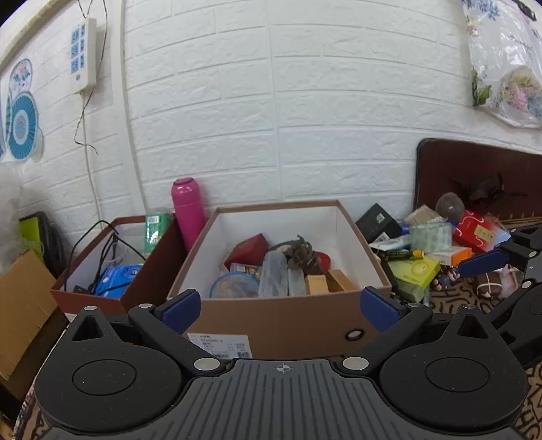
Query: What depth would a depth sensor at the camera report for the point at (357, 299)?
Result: about 26.4 cm
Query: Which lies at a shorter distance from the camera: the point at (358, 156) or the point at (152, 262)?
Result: the point at (152, 262)
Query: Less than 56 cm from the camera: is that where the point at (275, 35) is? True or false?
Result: true
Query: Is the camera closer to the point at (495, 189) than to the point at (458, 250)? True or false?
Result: false
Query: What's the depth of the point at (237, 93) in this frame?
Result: about 45.3 cm
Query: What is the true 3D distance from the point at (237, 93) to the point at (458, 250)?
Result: about 51.5 cm
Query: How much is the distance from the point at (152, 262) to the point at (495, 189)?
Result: about 80.3 cm
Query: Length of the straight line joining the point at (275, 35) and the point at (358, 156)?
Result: about 31.5 cm
